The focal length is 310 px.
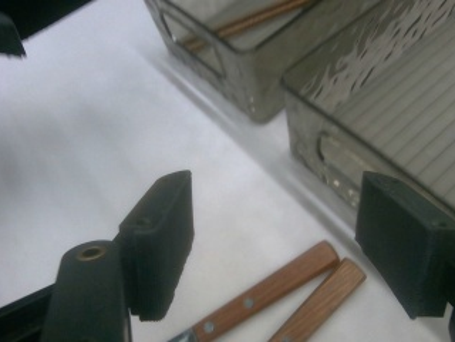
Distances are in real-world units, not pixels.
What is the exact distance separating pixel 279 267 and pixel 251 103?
0.393 ft

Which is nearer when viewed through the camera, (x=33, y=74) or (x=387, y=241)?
(x=387, y=241)

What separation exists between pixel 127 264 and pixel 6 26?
0.19 m

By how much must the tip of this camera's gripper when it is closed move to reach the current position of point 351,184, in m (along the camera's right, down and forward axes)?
(0.059, 0.002, 0.069)

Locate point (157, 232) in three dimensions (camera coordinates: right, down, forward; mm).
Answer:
(-15, 14, 69)

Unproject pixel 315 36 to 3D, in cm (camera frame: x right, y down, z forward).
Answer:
(6.2, -9.5, 21.4)

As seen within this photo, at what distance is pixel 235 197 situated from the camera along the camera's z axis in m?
0.23

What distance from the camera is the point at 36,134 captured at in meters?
0.31

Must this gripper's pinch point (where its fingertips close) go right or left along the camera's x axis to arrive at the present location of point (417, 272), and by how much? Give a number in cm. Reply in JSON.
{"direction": "right", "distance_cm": 2.8}

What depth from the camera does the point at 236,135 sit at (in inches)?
10.08

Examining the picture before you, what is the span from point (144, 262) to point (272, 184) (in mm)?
168

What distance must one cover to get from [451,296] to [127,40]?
1.202ft

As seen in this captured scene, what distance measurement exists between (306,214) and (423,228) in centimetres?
14.7

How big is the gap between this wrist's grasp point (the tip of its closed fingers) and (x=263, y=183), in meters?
0.12

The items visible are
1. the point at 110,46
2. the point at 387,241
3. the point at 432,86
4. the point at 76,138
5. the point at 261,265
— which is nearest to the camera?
the point at 387,241

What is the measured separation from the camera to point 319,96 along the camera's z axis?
216 mm

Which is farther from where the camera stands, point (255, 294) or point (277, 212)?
point (277, 212)

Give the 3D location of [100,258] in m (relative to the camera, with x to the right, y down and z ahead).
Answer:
(-0.026, 0.018, 0.065)

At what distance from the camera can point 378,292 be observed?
0.586 ft

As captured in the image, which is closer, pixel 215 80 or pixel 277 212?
pixel 277 212

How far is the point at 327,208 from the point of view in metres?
0.21

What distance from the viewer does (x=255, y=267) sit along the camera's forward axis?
8.00 inches

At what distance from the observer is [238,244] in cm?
21.3

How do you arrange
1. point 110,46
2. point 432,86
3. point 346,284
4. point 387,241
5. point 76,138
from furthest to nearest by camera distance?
point 110,46, point 76,138, point 432,86, point 346,284, point 387,241

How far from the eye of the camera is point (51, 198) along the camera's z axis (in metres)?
0.27

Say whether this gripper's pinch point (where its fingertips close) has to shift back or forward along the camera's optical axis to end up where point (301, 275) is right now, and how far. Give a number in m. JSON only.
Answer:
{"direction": "forward", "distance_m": 0.073}

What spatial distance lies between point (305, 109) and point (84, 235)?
189 millimetres
